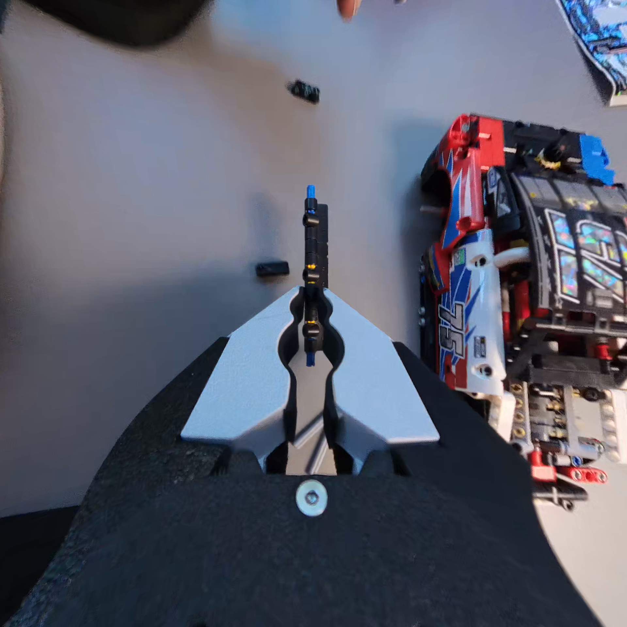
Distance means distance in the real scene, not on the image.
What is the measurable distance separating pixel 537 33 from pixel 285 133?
0.903 feet

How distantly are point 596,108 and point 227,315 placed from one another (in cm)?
38.4

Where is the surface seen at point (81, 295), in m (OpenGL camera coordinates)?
(-0.154, 0.012, -0.174)

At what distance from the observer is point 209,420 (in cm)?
6.7

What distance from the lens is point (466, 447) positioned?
6.2 cm

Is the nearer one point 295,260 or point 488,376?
point 488,376

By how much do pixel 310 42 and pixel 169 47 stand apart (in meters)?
0.115

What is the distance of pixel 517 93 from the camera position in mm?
240

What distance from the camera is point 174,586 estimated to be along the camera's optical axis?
0.040m

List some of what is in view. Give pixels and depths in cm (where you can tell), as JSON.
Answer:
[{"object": "long black beam assembly", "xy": [314, 244], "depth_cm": 14.5}, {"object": "part-built car", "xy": [529, 288]}]

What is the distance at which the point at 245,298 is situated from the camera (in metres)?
0.185

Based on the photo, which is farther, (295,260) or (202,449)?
(295,260)

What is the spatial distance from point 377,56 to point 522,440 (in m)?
0.315

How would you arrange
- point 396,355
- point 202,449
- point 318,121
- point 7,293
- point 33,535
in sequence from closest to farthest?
point 202,449, point 396,355, point 33,535, point 7,293, point 318,121

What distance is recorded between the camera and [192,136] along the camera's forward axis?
20.0 centimetres

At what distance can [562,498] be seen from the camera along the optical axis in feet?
0.483

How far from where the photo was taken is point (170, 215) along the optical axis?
0.189m

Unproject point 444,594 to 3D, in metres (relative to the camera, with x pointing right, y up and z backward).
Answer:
(0.019, -0.042, -0.039)
